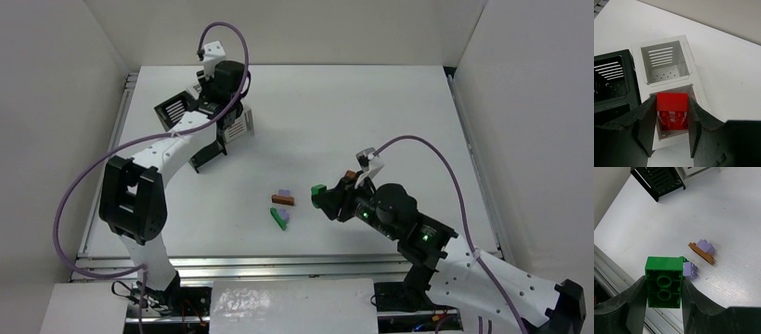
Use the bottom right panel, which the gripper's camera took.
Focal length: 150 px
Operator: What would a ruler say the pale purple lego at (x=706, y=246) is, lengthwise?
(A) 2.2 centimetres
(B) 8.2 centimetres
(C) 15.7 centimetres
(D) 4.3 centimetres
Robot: D
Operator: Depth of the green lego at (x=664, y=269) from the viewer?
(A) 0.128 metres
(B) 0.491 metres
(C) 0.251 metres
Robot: A
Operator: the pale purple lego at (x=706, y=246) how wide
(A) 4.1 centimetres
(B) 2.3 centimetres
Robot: B
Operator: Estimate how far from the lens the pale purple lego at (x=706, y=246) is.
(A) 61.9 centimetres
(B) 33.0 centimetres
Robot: B
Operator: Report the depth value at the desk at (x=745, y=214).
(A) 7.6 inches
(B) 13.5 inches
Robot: B
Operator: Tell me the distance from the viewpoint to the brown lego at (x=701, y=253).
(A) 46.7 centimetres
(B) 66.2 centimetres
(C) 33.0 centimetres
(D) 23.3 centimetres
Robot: C
